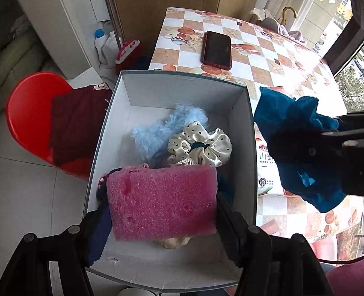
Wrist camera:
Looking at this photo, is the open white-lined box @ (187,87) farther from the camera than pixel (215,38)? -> No.
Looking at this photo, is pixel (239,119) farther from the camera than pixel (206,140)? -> Yes.
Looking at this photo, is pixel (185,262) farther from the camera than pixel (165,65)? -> No.
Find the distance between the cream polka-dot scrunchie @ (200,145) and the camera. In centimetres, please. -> The camera is 25.2 cm from the cream polka-dot scrunchie @ (200,145).
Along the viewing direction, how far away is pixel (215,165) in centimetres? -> Around 24.0 cm.
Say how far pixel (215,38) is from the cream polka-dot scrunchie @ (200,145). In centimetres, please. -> I'd say 37.2 cm.
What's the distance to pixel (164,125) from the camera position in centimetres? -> Close to 28.1 cm.
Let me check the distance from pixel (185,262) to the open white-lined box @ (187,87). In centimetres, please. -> Just about 29.4 cm.
